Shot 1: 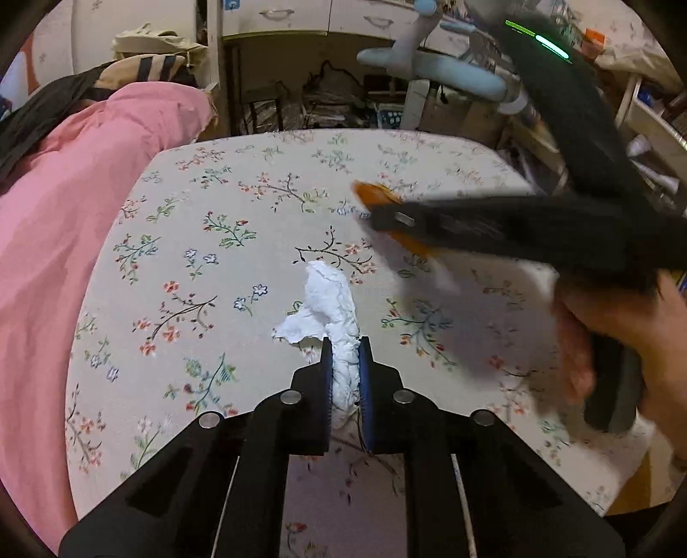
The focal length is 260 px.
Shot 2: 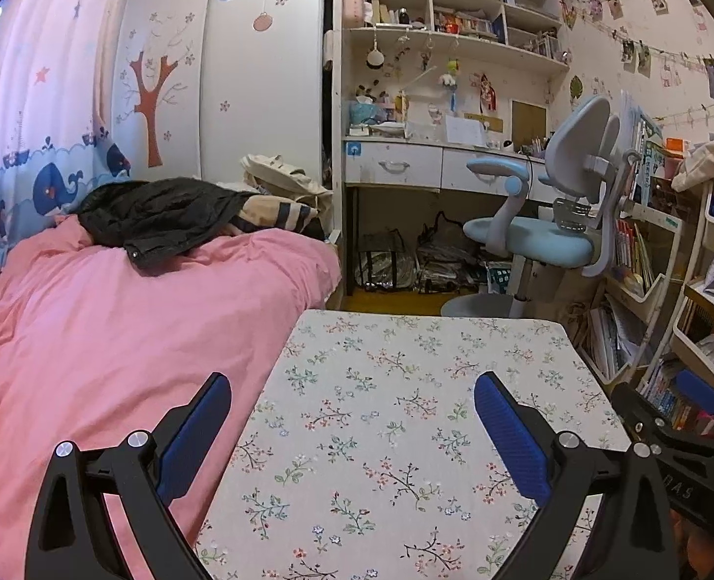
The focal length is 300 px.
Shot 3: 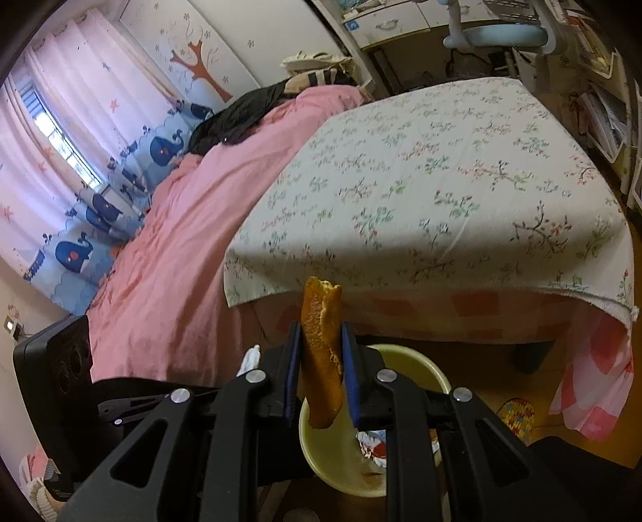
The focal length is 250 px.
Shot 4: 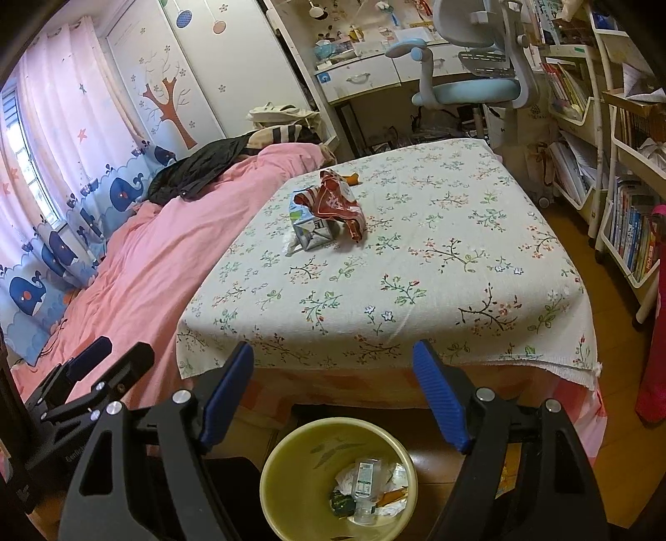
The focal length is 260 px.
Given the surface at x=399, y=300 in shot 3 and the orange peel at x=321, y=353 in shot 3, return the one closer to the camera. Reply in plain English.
Looking at the surface at x=399, y=300 in shot 3 and the orange peel at x=321, y=353 in shot 3, what sits nearer the lens is the orange peel at x=321, y=353 in shot 3.
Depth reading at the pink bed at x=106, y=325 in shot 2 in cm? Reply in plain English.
The range from the camera to the pink bed at x=106, y=325 in shot 2 is 34.4 cm.
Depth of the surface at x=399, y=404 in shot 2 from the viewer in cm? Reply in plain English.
The range from the camera to the surface at x=399, y=404 in shot 2 is 35.9 cm.
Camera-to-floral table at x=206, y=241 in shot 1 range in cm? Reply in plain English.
Looking through the camera, the floral table at x=206, y=241 in shot 1 is about 17.0 cm away.
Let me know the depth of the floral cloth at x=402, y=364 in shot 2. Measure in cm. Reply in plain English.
The floral cloth at x=402, y=364 in shot 2 lies at roughly 43.2 cm from the camera.
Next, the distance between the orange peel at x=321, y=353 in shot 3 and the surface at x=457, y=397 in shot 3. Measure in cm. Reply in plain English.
Going straight from the orange peel at x=321, y=353 in shot 3 to the surface at x=457, y=397 in shot 3 covers 6.1 cm.
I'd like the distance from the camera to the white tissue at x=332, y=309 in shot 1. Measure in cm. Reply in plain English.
From the look of it, the white tissue at x=332, y=309 in shot 1 is 12.3 cm from the camera.
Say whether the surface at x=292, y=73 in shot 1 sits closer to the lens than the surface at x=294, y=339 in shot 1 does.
No
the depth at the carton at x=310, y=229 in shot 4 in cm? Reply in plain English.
The carton at x=310, y=229 in shot 4 lies at roughly 32.7 cm from the camera.
